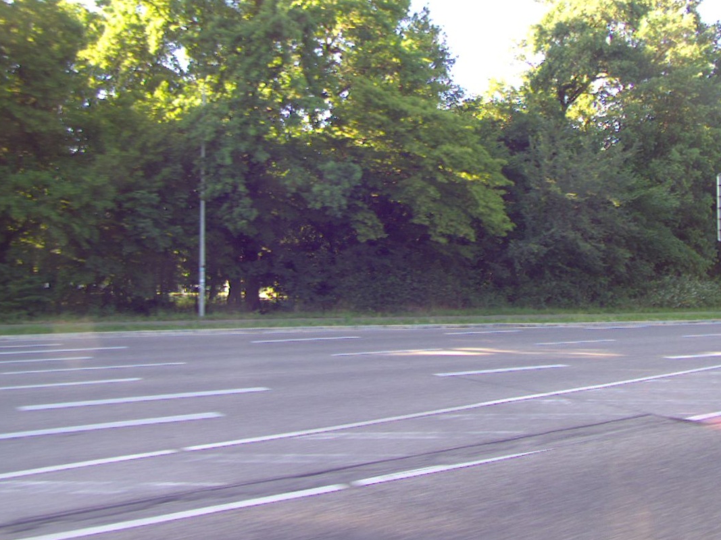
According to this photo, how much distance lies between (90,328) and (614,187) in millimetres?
24995

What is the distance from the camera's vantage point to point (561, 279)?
102ft

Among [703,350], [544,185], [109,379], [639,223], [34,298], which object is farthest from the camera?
[639,223]

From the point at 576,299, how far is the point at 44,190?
22991mm

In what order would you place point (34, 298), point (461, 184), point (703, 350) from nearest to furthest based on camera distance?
point (703, 350) → point (34, 298) → point (461, 184)

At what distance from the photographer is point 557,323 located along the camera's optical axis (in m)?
21.5

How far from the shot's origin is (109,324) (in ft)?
56.1

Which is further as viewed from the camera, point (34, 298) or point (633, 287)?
point (633, 287)

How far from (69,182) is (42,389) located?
47.4 ft

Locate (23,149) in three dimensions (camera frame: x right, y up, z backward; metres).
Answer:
(-11.22, 3.85, -21.22)

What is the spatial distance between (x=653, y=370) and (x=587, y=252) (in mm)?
20712

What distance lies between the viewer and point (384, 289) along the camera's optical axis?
26952mm

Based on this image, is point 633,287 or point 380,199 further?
point 633,287

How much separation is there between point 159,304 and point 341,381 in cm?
1829

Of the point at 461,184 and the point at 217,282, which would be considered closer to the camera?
the point at 461,184

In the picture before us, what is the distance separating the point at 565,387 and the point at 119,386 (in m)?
5.84

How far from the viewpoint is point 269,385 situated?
8.68 metres

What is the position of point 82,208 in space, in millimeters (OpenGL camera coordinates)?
(-8815, 1879, -20314)

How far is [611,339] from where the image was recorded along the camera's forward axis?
54.7 feet

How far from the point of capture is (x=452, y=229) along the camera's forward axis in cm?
3067

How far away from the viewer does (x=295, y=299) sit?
84.5ft

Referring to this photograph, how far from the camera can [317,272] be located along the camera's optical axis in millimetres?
25640

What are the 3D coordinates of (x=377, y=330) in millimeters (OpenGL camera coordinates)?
(409, -1545, -17720)
